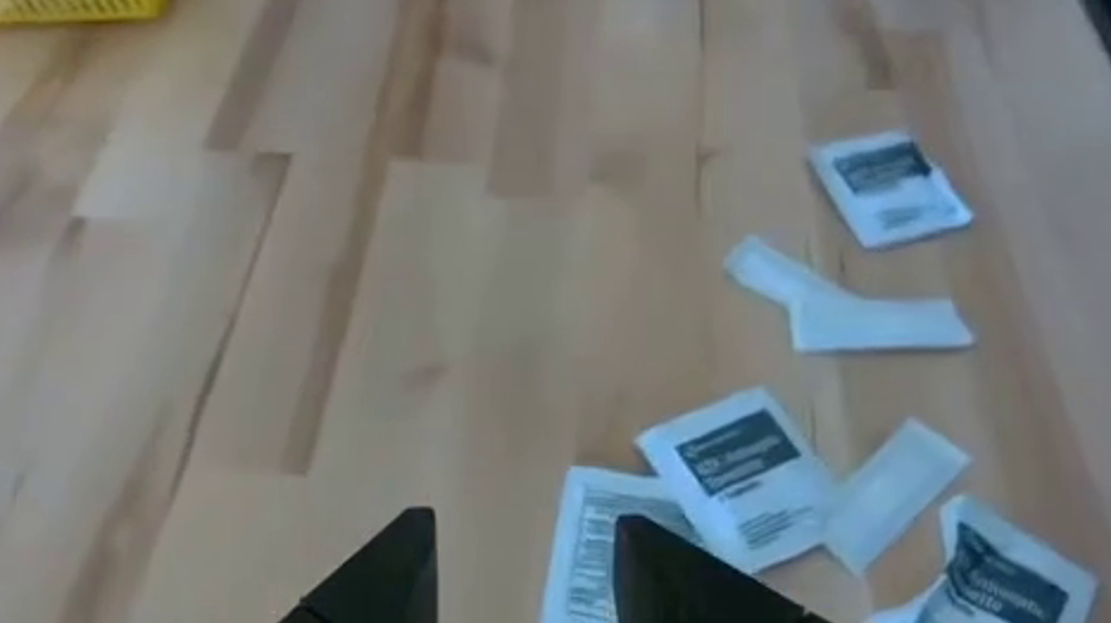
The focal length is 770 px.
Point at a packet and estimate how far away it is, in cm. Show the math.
Pixel: (738, 467)
Edges: (700, 411), (799, 553)
Span in the image = √((799 − 700)² + (553 − 411)²) = 173 px
Real span ≈ 5.5 cm
Distance from the camera = focal length × real span / span in the image = 770 × 5.5 / 173 = 24.5 cm
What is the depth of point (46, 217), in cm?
32.7
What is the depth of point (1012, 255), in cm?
28.8
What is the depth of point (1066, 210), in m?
0.299
